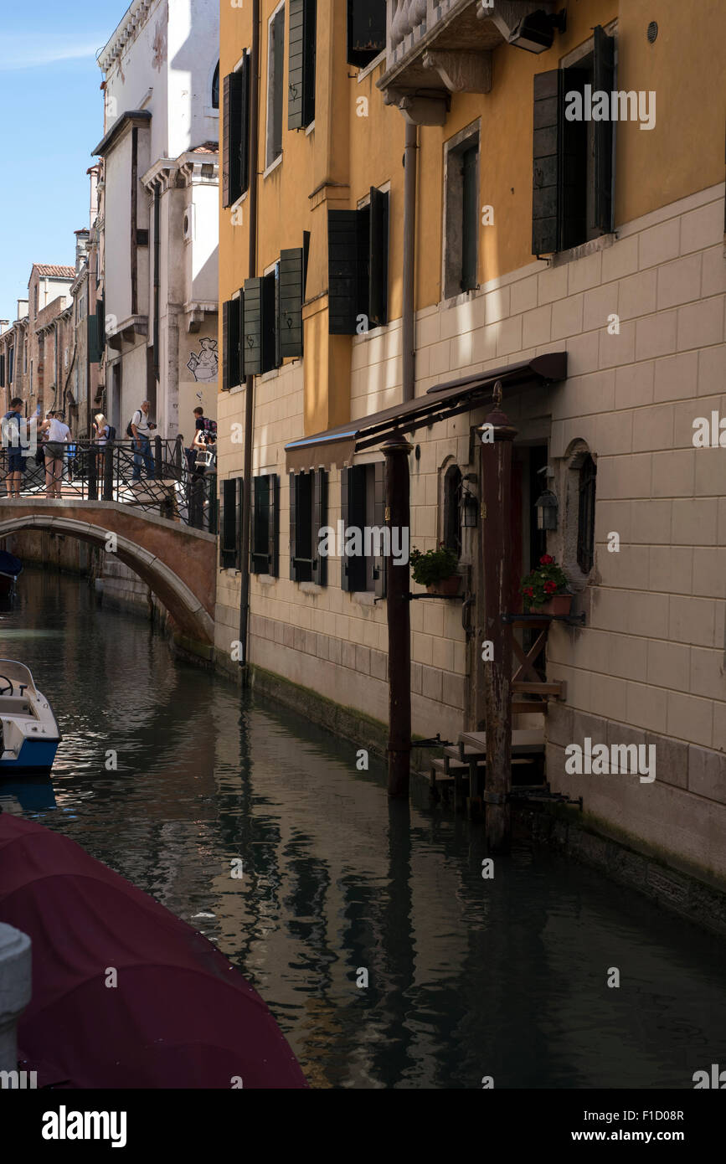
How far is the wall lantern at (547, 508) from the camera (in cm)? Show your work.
Edge pixels: (546, 489), (546, 531)
Physical size ≈ 29.6 cm
Size in pixels = 531 - 489 = 42 px
Focal length ≈ 1400 px
Depth = focal length · physical size / size in pixels = 1400 · 29.6 / 42 = 986.7 cm
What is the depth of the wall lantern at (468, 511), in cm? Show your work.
Edge pixels: (469, 490), (469, 528)
Physical size ≈ 31.2 cm
Size in pixels = 528 - 490 = 38 px
Depth = focal length · physical size / size in pixels = 1400 · 31.2 / 38 = 1149.5 cm
